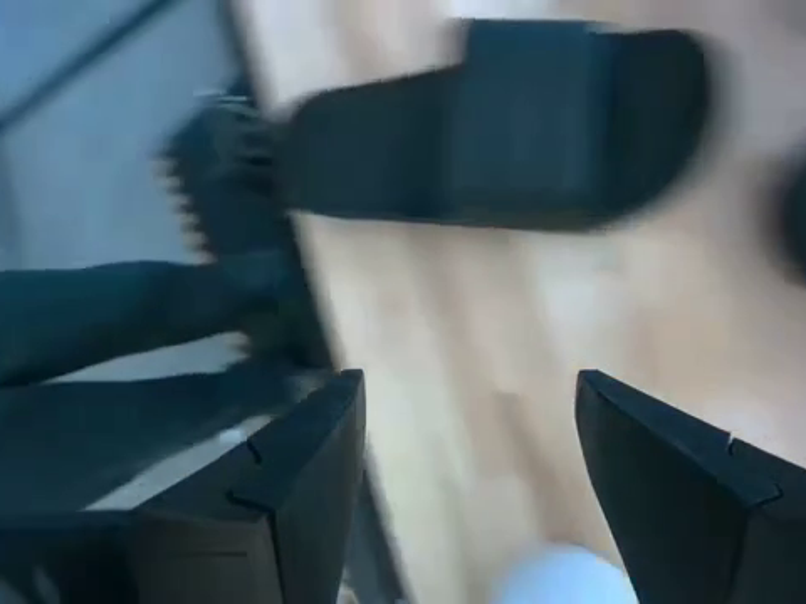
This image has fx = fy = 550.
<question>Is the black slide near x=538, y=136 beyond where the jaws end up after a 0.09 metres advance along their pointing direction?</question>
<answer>yes</answer>
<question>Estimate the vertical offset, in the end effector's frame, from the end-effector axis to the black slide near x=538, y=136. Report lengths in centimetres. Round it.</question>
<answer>It's 4 centimetres up.</answer>
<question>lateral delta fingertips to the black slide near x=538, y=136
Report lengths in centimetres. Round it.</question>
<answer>I'd say 4 centimetres to the right.</answer>
